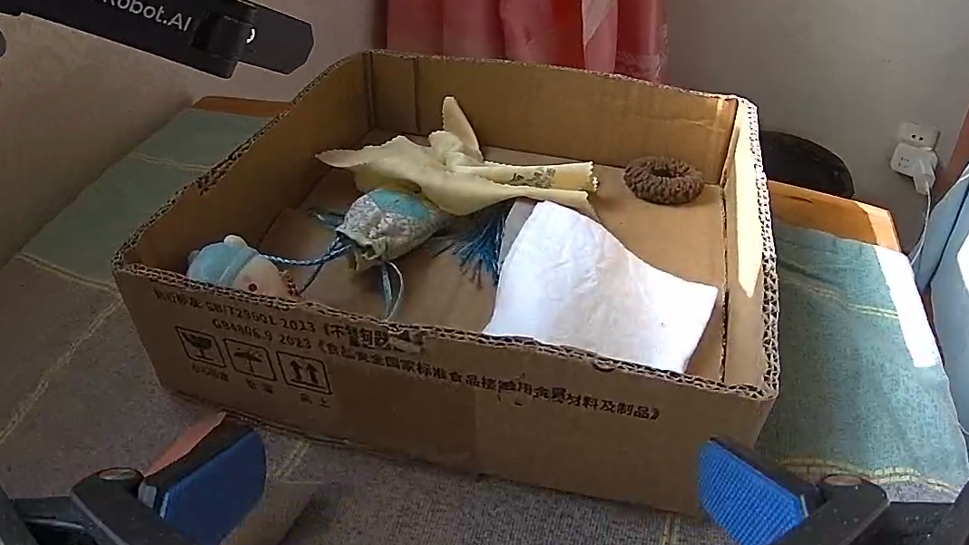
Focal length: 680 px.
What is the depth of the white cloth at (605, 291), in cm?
30.6
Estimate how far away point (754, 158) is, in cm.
31.7
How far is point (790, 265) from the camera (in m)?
0.368
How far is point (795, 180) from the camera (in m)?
1.123
